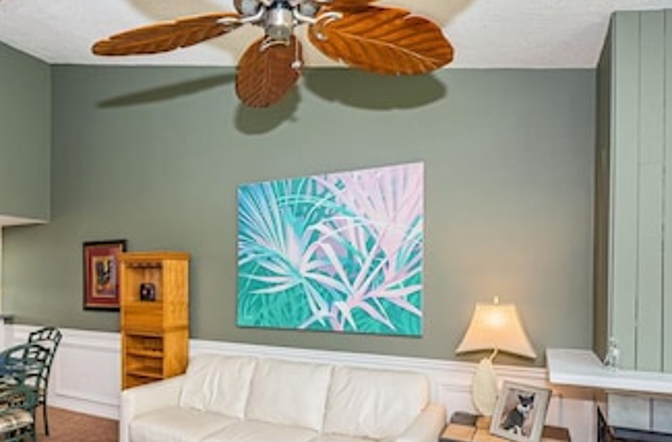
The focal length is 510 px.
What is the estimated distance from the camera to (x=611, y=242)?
2808mm

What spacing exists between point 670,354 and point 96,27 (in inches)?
170

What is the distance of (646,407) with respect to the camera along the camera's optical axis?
2.57m

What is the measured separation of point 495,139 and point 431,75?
610 millimetres

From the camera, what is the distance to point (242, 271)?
164 inches

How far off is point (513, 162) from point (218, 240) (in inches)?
91.5

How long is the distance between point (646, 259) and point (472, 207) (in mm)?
1079

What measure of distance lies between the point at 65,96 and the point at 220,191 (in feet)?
7.57

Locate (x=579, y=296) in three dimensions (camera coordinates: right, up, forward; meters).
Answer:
(1.44, -0.49, 3.38)

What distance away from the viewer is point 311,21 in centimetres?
184

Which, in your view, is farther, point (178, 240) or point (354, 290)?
point (178, 240)

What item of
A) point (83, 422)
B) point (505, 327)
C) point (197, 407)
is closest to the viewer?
point (505, 327)

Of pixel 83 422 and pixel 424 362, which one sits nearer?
pixel 424 362

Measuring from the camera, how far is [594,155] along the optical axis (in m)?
3.44

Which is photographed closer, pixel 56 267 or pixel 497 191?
pixel 497 191

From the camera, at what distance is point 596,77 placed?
138 inches

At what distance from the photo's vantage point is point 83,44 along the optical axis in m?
4.49

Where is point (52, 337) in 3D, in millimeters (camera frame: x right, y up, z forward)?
(-2826, -1155, 4606)

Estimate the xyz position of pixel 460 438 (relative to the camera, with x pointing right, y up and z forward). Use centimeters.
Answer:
(66, -122, 286)

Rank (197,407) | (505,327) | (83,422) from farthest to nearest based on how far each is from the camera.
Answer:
(83,422) → (197,407) → (505,327)

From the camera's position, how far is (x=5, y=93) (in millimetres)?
4772

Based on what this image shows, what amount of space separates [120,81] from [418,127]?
9.68 ft

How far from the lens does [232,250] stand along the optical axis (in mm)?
4268
